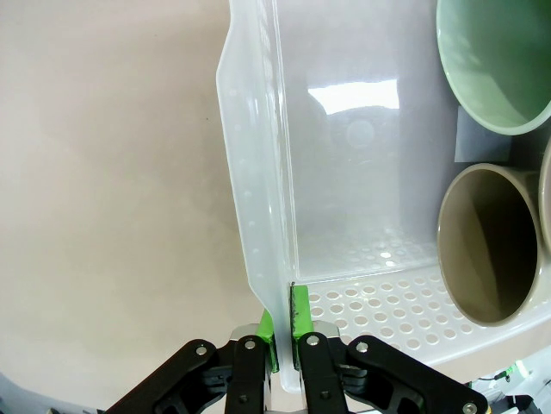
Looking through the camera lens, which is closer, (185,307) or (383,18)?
(383,18)

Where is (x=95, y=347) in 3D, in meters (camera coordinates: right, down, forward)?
(-0.167, 0.126, 0.235)

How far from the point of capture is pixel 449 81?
0.480ft

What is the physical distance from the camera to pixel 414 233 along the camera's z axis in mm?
191

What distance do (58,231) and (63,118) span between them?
0.266ft

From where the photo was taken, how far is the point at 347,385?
0.303 feet

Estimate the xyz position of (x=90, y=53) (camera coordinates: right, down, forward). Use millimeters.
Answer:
(-101, -86, 135)

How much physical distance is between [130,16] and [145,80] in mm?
37

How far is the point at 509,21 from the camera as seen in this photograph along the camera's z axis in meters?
0.13

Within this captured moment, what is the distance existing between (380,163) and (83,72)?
0.18 metres

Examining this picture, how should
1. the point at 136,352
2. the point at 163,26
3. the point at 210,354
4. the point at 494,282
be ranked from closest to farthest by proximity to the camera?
the point at 210,354 < the point at 163,26 < the point at 494,282 < the point at 136,352

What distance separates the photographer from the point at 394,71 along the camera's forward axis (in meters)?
0.15

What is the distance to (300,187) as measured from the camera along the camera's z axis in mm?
178

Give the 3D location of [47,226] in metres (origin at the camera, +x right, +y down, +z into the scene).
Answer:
(-0.162, 0.011, 0.180)

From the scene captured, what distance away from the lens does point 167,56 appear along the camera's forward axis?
14.0 centimetres

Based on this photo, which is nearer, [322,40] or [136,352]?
[322,40]

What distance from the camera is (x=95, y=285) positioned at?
0.666ft

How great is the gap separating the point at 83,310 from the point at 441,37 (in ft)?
1.04

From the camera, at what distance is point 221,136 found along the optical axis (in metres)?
0.16

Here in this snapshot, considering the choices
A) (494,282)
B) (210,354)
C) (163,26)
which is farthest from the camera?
(494,282)

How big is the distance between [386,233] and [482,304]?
78mm

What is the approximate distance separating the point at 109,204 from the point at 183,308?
0.09 metres
